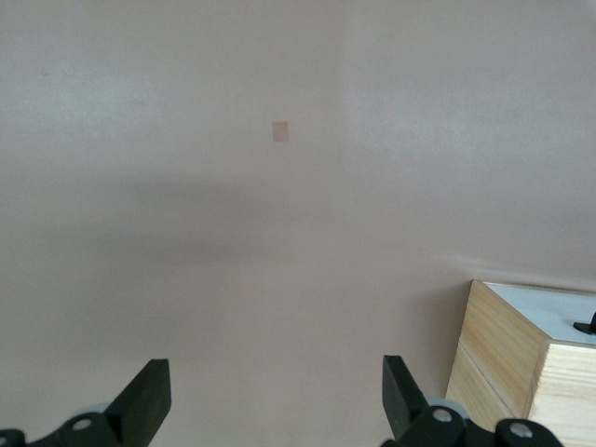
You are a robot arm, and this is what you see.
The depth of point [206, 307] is 62.2 cm.
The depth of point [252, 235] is 59.2 cm.
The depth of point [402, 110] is 54.0 cm.
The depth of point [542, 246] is 58.3 cm.
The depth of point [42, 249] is 60.3 cm.
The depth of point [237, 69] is 53.4 cm.
